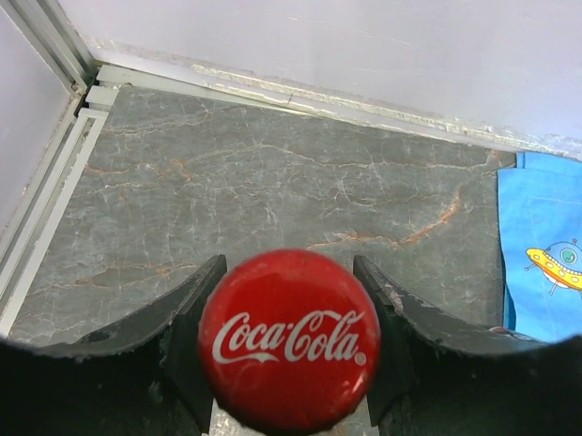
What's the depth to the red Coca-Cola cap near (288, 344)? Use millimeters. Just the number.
80

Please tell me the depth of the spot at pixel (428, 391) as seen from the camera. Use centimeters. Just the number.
6.8

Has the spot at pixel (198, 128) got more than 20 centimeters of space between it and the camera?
Yes.

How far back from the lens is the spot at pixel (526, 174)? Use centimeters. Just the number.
33.4

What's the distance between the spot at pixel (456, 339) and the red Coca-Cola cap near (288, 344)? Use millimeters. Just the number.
34

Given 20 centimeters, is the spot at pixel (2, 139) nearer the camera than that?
No.

